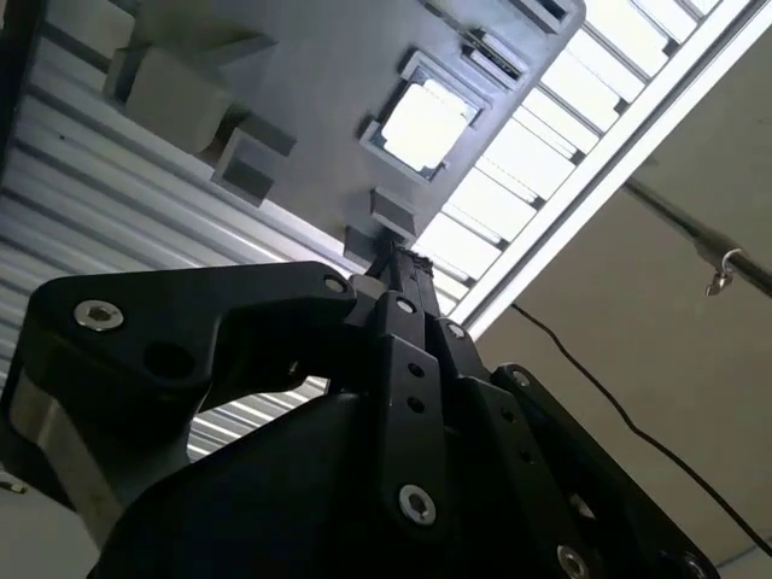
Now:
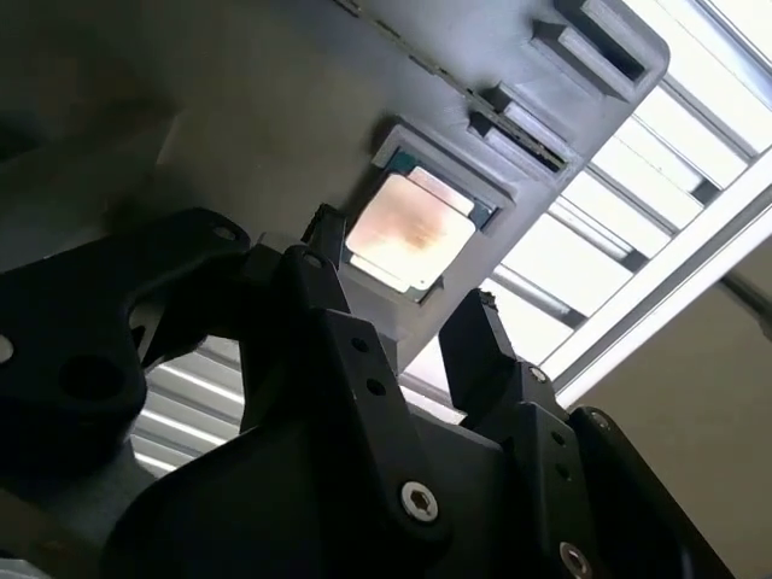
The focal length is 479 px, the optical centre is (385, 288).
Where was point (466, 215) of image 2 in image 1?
[460, 113]
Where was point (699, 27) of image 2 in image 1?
out of view
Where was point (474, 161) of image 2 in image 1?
[465, 79]
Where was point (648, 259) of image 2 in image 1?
[584, 156]
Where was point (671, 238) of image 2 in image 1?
[598, 139]
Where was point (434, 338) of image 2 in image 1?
[438, 216]
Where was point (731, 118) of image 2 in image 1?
[631, 53]
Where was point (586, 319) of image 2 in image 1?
[544, 202]
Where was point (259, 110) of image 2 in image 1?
[329, 42]
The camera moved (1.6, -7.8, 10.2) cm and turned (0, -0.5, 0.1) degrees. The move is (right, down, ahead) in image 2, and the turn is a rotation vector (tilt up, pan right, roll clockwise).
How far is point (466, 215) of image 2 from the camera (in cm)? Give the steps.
Match in image 1: (460, 113)
Lens distortion: small
Without the rotation = (460, 113) rotated by (0, 0.5, -0.1) degrees = (464, 113)
Shift in y = 113 − 215 = -102 px
Pixels from centre = 113 − 288 = -175 px
Depth = (focal length × move down − pixels from centre × move ahead) / shift = (479 × (-7.8) − (-175) × 10.2) / (-102) = (-3736.2 − (-1785)) / (-102) = -1951.2 / (-102) = 19.1 cm
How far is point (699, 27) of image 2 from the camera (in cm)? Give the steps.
Match in image 1: out of view, so can't triangulate
Estimated depth ≈ 17.2 cm
